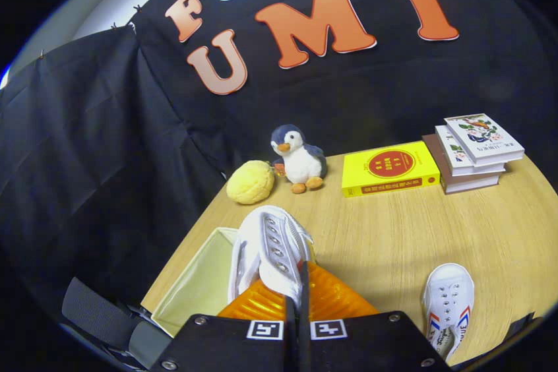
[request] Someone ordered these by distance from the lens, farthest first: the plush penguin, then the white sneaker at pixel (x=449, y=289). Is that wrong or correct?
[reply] correct
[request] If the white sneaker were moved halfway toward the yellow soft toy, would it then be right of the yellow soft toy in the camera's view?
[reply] yes
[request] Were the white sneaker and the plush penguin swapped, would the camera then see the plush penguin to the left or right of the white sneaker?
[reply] right
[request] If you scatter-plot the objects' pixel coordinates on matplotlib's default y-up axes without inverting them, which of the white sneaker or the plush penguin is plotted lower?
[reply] the plush penguin
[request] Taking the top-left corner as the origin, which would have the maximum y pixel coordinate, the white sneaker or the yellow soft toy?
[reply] the white sneaker
